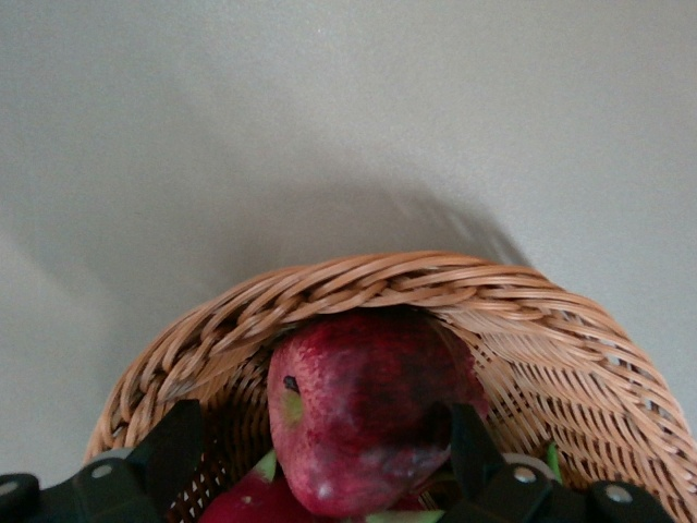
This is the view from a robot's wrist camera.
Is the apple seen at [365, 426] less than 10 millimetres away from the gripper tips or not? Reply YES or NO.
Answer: NO
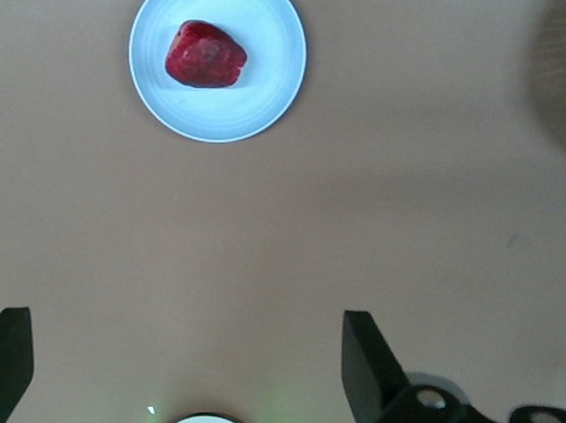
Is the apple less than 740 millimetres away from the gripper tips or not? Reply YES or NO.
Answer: YES
